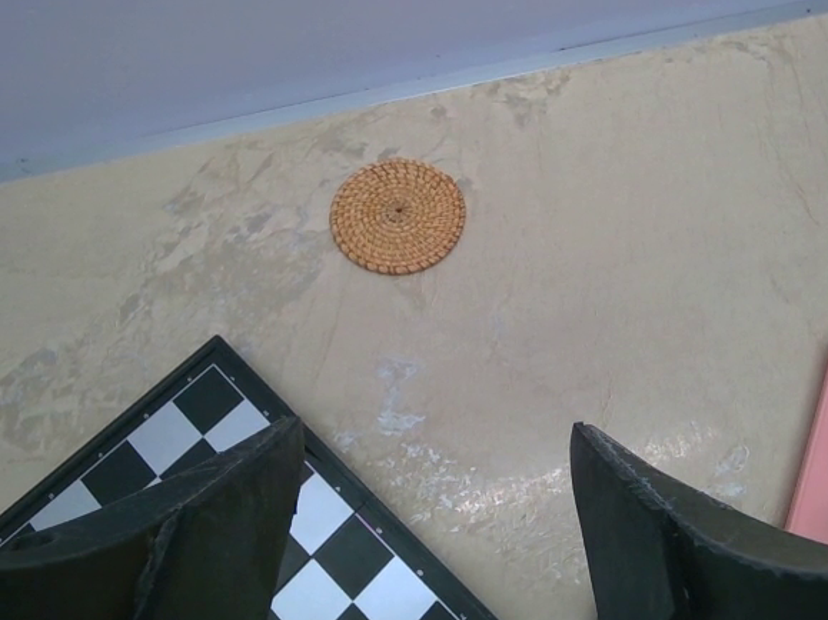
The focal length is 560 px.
Q: Can you say whether the black-and-white chessboard at pixel (x=366, y=606) must move left to come in line with the gripper, which is not moving?
A: no
Q: On screen, must the woven orange-tan round coaster at pixel (x=398, y=213) move down or up to reach the black-and-white chessboard at pixel (x=366, y=606)?
A: down
Q: To back the gripper away from the woven orange-tan round coaster at pixel (x=398, y=213) along the image's horizontal axis, should it move left or right?
A: right
